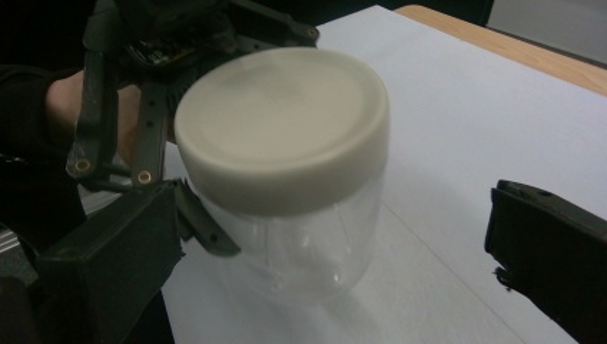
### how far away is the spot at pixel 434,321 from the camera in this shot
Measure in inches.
I'd say 8.5in.

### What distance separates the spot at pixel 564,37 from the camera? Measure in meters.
Approximately 1.500m.

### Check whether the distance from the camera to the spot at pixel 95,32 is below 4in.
No.

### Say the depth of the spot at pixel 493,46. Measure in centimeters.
The depth is 47.4cm.

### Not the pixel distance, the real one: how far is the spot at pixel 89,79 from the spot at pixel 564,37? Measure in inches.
Somewhere around 79.7in.

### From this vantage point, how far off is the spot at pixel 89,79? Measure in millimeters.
I'd estimate 130mm.

